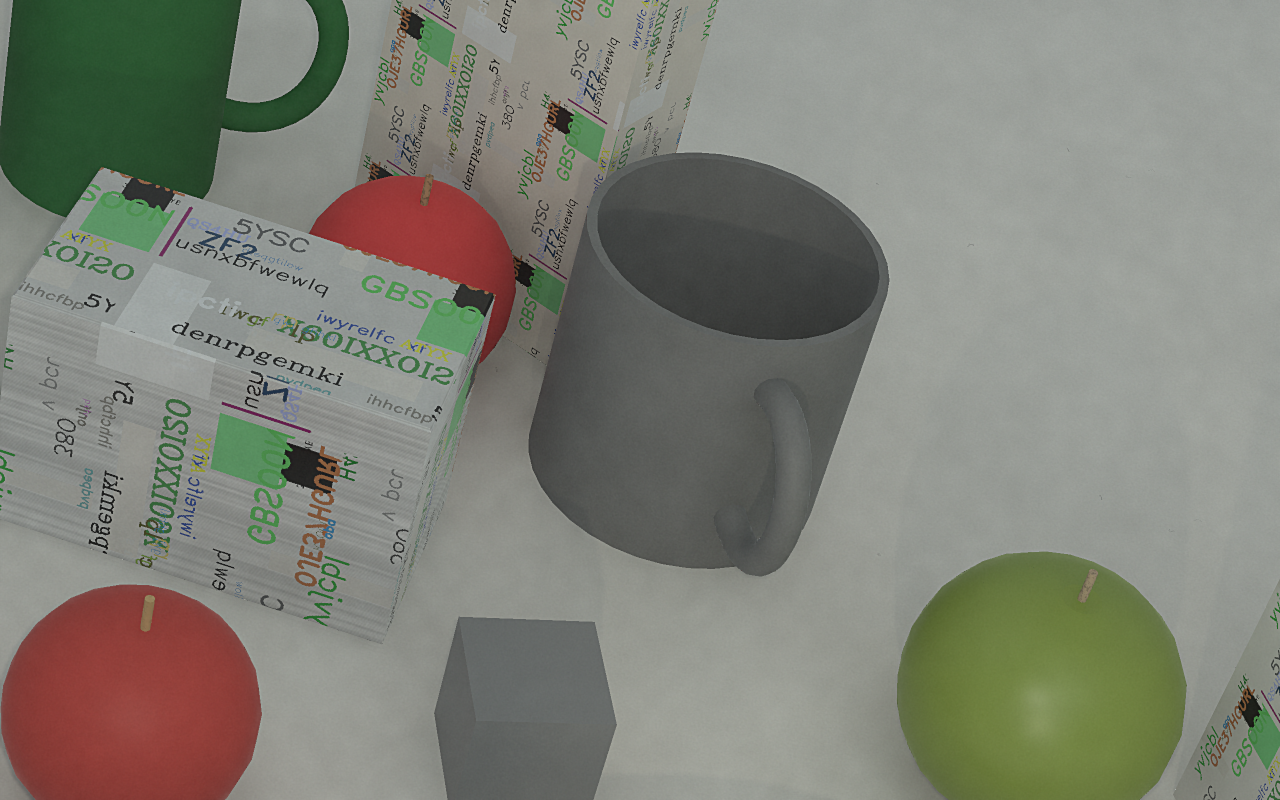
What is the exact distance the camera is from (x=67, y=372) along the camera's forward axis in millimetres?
792

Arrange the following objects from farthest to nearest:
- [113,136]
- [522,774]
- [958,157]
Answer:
[958,157] > [113,136] > [522,774]

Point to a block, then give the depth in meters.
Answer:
[524, 710], 0.767 meters

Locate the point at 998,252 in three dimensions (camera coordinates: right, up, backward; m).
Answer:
(0.127, 0.052, -1.041)

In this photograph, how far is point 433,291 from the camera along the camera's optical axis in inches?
32.30

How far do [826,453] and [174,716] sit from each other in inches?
9.53

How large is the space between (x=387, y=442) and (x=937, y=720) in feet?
0.54

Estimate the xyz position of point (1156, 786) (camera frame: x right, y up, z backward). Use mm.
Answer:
(149, -112, -852)

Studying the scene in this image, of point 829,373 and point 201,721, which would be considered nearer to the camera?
point 201,721

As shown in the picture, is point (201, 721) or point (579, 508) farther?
point (579, 508)

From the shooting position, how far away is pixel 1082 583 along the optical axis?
2.623 feet

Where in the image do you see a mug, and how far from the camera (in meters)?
(689,397), 0.838 meters

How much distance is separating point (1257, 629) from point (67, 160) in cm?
39.4

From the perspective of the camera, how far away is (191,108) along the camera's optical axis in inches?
36.44

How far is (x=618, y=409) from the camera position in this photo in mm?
851

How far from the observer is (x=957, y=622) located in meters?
0.80

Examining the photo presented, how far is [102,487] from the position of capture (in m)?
0.81

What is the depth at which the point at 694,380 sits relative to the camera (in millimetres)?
834

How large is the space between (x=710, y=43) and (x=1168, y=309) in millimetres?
201
